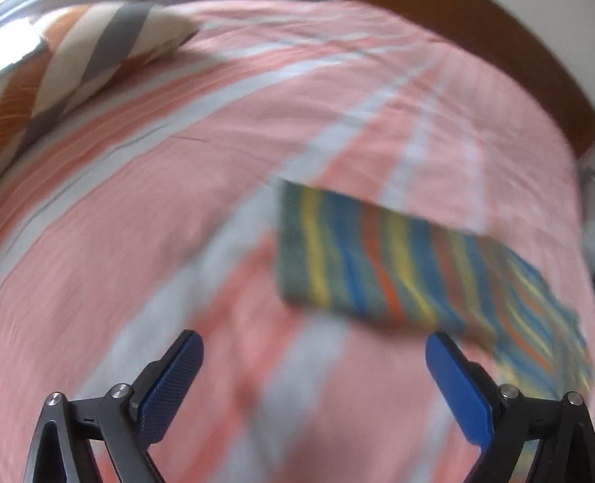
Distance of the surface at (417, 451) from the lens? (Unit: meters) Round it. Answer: The depth is 0.12 meters.
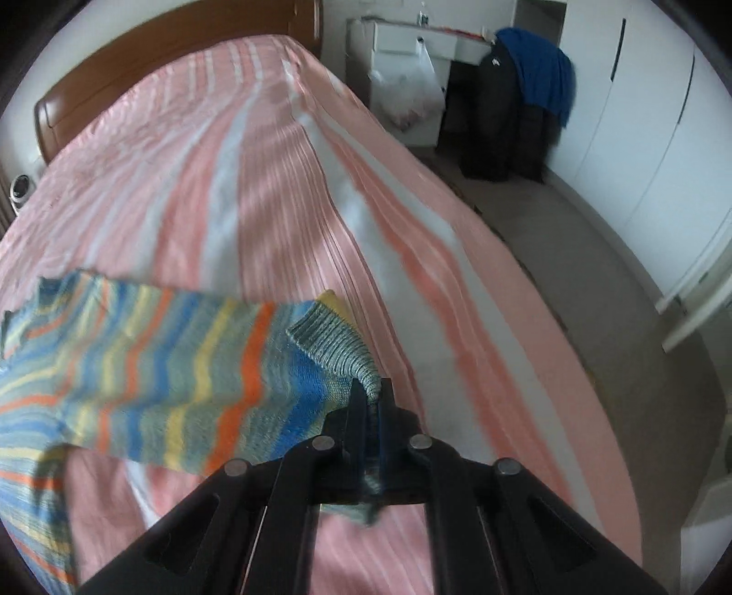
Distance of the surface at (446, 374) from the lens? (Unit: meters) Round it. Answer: The depth is 0.15 meters.
